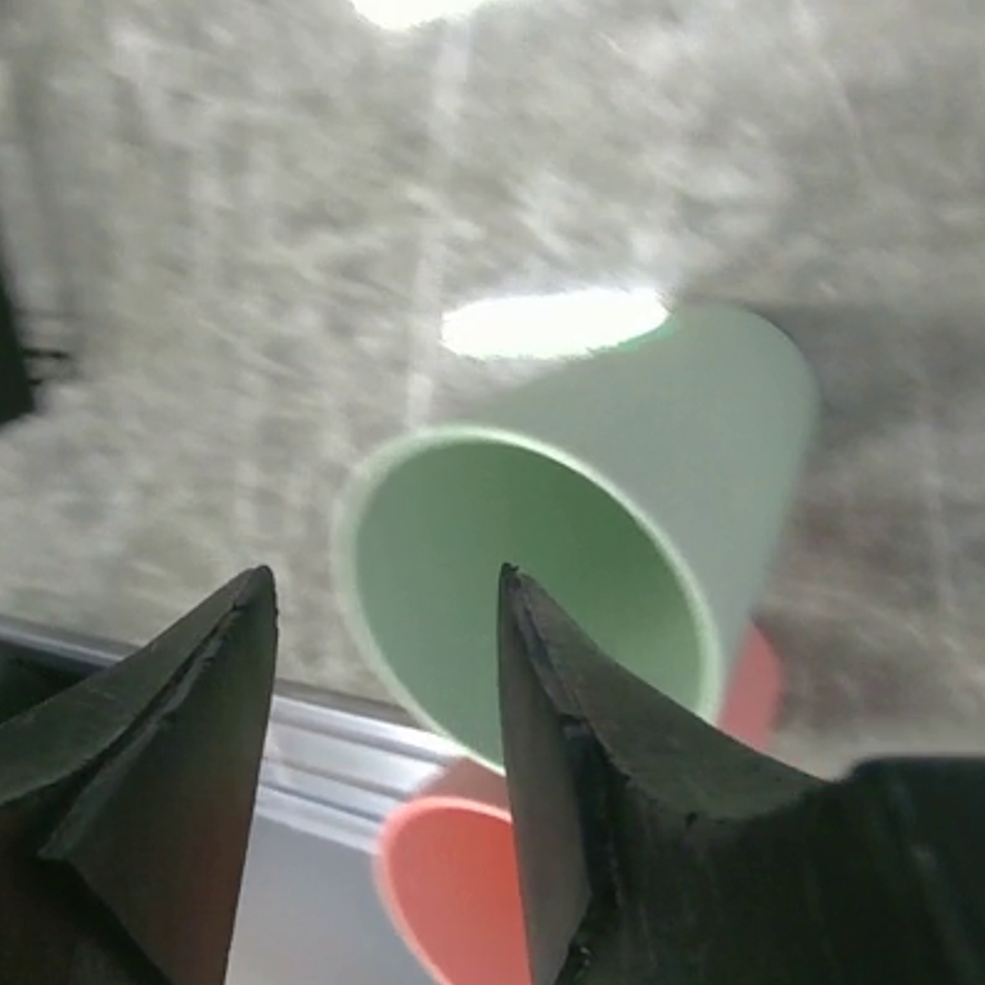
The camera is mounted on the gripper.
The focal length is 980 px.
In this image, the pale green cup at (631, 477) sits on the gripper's right.
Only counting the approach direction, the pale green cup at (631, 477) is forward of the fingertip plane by 3.0 cm.
